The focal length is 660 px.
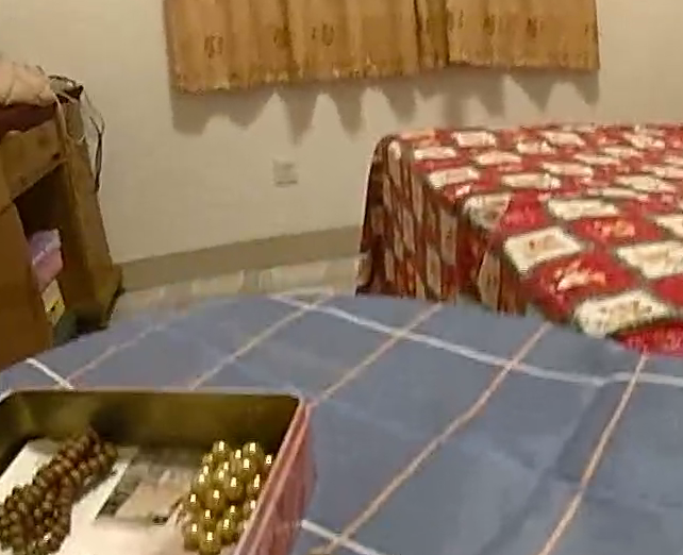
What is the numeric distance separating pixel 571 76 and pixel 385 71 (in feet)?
2.407

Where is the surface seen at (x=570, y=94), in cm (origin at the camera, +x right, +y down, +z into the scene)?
(86.9, -75.0, 236.6)

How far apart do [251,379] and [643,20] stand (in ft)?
8.120

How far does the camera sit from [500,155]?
1.143 metres

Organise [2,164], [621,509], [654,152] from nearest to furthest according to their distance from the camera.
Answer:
[621,509] → [654,152] → [2,164]

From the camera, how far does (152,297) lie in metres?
2.298

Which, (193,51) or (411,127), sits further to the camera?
(411,127)

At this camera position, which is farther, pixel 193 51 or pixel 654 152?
pixel 193 51

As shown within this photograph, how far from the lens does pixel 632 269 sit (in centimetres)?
58.3

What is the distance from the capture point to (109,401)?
1.190 feet

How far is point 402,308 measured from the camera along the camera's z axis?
0.516m

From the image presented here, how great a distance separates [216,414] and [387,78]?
83.11 inches

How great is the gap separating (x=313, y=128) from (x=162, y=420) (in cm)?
205.9

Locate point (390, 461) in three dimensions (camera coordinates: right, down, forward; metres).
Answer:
(0.028, 0.101, 0.347)

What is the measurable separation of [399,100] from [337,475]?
213.5 centimetres

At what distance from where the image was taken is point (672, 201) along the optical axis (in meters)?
0.846

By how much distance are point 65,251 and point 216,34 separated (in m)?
0.873

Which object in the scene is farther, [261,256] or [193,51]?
[261,256]

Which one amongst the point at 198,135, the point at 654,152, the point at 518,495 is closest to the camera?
the point at 518,495

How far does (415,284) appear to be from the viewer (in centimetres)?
126.1

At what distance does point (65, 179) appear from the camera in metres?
1.856

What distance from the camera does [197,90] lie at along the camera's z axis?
7.048 feet

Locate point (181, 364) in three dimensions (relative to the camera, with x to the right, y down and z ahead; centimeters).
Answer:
(-11.8, 6.1, 46.8)
